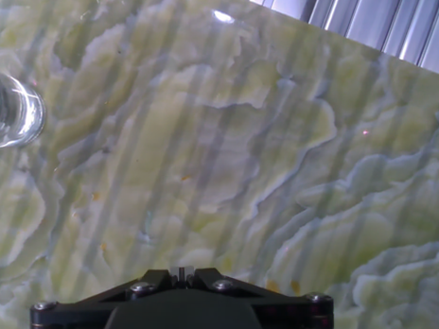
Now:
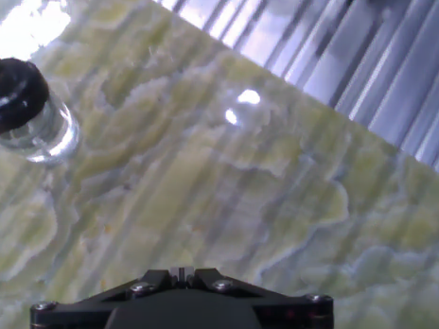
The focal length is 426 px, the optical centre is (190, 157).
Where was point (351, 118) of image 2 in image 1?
[327, 28]
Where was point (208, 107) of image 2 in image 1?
[173, 48]
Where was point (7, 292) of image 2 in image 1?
[12, 277]
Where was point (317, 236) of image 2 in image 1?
[308, 159]
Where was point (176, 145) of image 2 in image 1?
[147, 95]
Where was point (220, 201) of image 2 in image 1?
[204, 145]
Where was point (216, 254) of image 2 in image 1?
[209, 197]
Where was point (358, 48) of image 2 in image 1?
out of view
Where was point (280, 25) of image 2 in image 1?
out of view
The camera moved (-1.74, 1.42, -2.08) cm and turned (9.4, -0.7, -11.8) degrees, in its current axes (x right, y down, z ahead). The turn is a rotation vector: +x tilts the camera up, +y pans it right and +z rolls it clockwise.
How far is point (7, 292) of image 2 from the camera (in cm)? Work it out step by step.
Match in image 1: (12, 277)
Lens distortion: small
With the camera's turn undone = (12, 277) rotated by (-9.4, 0.7, 11.8) degrees = (-21, 314)
Shift in x = -21 - 7 = -28 px
Pixels from centre = -21 - 190 = -211 px
Depth = (focal length * move right - pixels from centre * move ahead) / shift = (426 * (-1.74) - (-211) * (-2.08)) / (-28) = (-741.24 - 438.88) / (-28) = -1180.12 / (-28) = 42.1 cm
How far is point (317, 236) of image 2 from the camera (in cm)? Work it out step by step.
Match in image 1: (308, 159)
Lens distortion: small
With the camera's turn undone = (308, 159) rotated by (-9.4, 0.7, 11.8) degrees = (306, 255)
Shift in y = 255 - 236 = 19 px
Pixels from centre = 255 - 157 = 98 px
Depth = (focal length * move down - pixels from centre * move ahead) / shift = (426 * 1.42 - 98 * (-2.08)) / 19 = (604.92 - (-203.84)) / 19 = 808.76 / 19 = 42.6 cm
